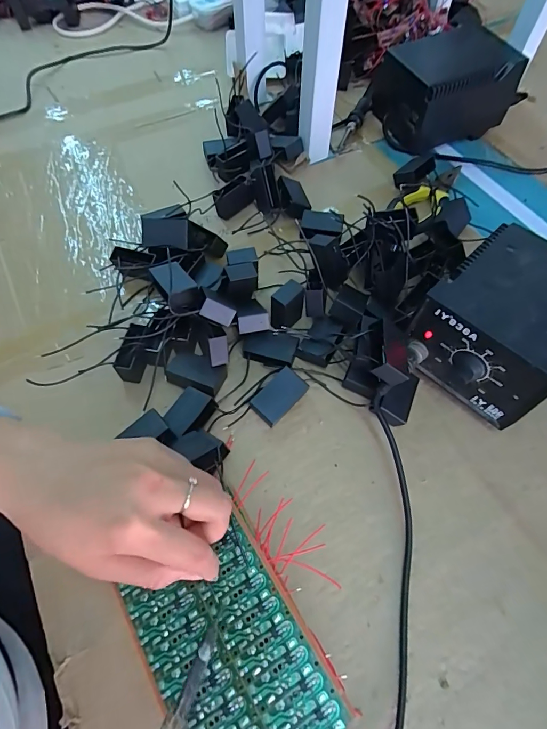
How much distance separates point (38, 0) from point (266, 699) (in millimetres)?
1033

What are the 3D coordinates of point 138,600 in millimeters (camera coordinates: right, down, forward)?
(-90, 157, 260)

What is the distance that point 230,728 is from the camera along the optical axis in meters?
0.229

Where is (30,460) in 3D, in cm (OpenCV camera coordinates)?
(-14.4, 5.7, 23.1)

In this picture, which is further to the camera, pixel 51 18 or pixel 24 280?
pixel 51 18

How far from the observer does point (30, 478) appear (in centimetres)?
22.3

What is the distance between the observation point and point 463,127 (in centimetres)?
53.0

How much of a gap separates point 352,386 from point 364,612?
0.177 metres

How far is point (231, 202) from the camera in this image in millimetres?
463

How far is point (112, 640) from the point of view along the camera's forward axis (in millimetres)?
277

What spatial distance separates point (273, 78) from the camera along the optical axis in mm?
601

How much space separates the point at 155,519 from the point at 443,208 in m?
0.447

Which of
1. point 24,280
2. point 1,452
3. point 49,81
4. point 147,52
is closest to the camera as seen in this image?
point 1,452

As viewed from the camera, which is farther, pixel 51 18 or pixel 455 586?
pixel 51 18

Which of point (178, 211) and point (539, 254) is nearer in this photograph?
point (539, 254)

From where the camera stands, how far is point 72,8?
69.1cm

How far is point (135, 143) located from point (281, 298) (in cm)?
36.3

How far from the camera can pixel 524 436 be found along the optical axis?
1.111 ft

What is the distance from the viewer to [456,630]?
0.275 meters

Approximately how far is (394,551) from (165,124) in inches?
23.82

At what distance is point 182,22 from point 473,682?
3.164 ft

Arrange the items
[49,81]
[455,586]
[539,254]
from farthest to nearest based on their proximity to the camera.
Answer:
[49,81] > [539,254] > [455,586]

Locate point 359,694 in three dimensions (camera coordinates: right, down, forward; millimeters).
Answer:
(57, 218, 258)
